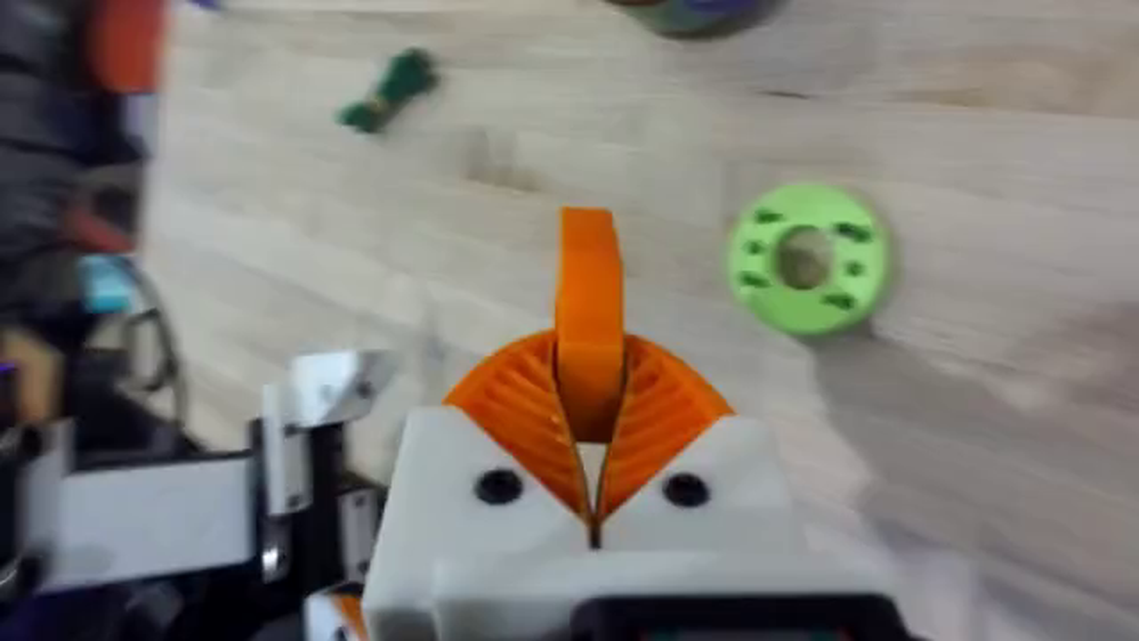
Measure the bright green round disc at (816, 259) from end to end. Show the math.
True span ≈ 9.0 cm
Edge pixels: (728, 259), (890, 259)
Span in pixels = 890 - 728 = 162 px
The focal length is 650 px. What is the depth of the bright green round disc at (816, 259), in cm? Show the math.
Distance = focal length · true span / span in pixels = 650 · 9.0 / 162 = 36.1 cm
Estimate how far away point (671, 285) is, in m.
0.441
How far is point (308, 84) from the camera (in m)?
0.656
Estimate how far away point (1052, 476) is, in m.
0.326
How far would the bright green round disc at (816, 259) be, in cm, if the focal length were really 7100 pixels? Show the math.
Distance = focal length · true span / span in pixels = 7100 · 9.0 / 162 = 394.4 cm
